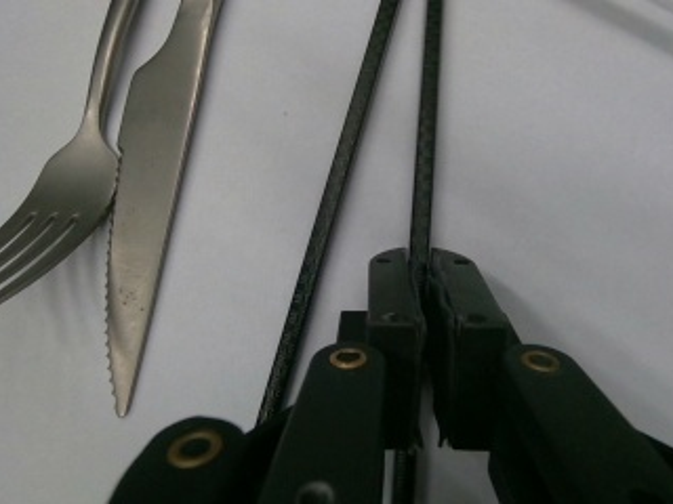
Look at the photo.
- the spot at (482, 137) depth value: 0.12 m
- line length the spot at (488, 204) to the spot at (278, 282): 0.06 m
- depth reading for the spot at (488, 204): 0.11 m
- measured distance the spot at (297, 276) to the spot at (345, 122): 0.05 m
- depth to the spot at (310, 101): 0.13 m
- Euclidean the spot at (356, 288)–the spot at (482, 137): 0.05 m
